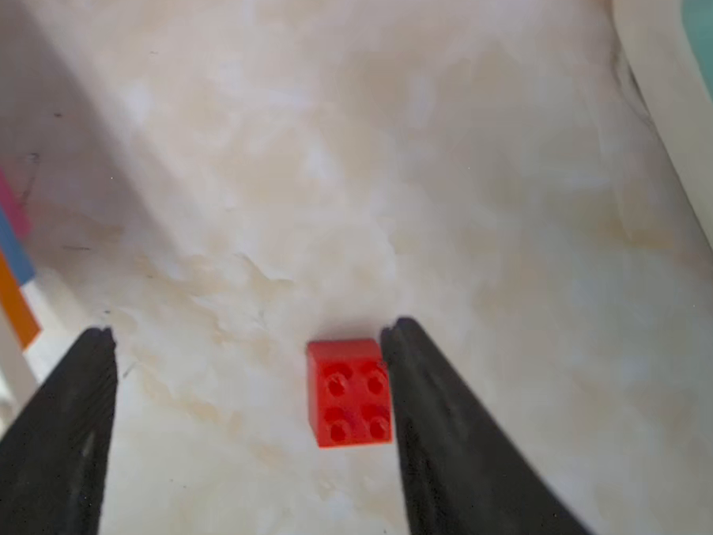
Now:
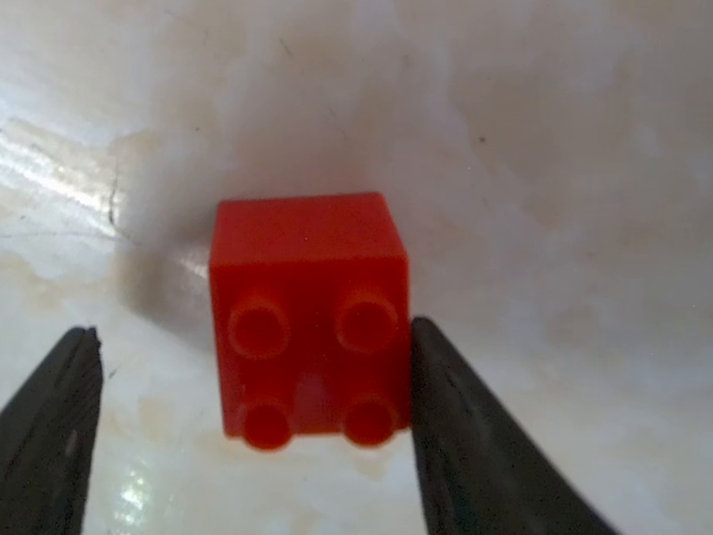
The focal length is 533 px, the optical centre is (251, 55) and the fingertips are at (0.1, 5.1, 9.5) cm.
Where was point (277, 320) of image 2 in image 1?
[342, 386]
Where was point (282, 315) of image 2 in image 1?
[344, 384]
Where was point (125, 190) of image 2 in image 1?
[272, 304]
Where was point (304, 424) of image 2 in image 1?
[352, 432]
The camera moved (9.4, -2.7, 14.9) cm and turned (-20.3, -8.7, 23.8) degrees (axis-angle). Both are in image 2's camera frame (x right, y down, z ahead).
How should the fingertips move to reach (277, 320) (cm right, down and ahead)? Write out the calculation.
Match in image 1: (342, 386)
Lens distortion: small, but non-square pixels can throw off triangulation
Estimated depth: about 8.3 cm
Right of the camera: about 0.4 cm
Down from the camera: about 3.9 cm
Offset = (right, down, depth) - fingertips = (0.4, 3.9, 8.3) - (0.1, 5.1, 9.5) = (0.3, -1.2, -1.2) cm
Between the fingers? maybe
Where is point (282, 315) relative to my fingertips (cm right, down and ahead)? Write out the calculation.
Match in image 1: (344, 384)
Lens distortion: small, but non-square pixels can throw off triangulation
Estimated depth: about 8.3 cm
Right of the camera: about 0.5 cm
Down from the camera: about 3.8 cm
Offset = (right, down, depth) - fingertips = (0.5, 3.8, 8.3) - (0.1, 5.1, 9.5) = (0.4, -1.3, -1.2) cm
Between the fingers? maybe
